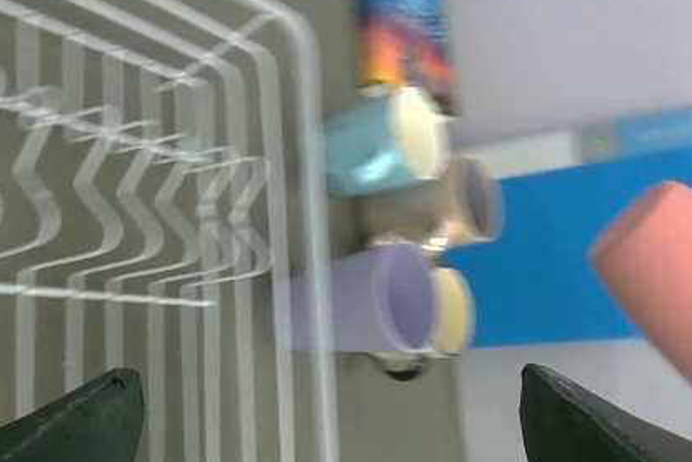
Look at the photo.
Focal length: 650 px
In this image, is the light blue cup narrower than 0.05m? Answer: No
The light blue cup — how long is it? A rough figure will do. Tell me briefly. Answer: Measured along its longest side, the light blue cup is about 0.11m.
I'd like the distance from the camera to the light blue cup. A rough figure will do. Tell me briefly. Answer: In camera coordinates, the light blue cup has a depth of 0.55m.
